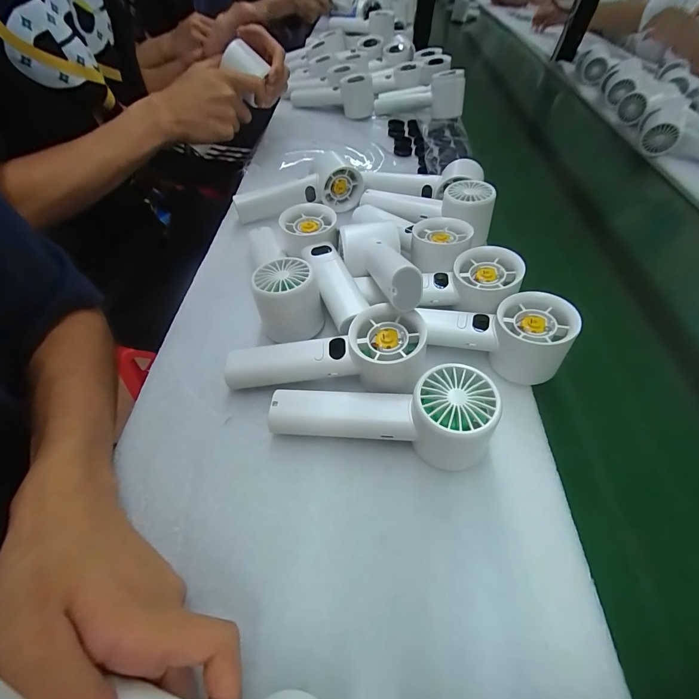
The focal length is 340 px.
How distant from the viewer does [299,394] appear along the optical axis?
10.18 inches

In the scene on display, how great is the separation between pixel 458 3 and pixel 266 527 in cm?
173.0

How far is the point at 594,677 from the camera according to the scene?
0.593 feet

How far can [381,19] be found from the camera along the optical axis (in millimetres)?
729

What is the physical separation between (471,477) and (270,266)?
23.0cm

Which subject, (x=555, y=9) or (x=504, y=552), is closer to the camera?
(x=504, y=552)

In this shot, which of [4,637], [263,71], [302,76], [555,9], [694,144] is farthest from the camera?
[555,9]

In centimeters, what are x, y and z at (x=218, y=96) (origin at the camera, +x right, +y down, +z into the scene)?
(-16.9, -32.5, 44.1)

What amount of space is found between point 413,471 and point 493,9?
69.46 inches

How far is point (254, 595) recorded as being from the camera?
0.199 metres

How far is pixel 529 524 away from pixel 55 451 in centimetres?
29.2

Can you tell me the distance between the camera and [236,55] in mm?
459

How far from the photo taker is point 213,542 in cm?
21.6

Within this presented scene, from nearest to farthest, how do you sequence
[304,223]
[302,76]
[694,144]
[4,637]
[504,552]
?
[4,637] → [504,552] → [304,223] → [694,144] → [302,76]

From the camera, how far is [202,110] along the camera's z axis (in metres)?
0.442

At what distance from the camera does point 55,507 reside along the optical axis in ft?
0.573

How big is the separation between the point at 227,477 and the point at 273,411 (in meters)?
0.055

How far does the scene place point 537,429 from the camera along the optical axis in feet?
0.875

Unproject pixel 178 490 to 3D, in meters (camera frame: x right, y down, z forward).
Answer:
(-0.118, 0.097, 0.236)

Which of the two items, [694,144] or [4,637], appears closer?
[4,637]

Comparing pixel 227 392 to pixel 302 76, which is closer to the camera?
pixel 227 392

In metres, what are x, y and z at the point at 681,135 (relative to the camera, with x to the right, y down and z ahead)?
(0.528, -0.339, 0.545)

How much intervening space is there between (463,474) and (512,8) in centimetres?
170.4
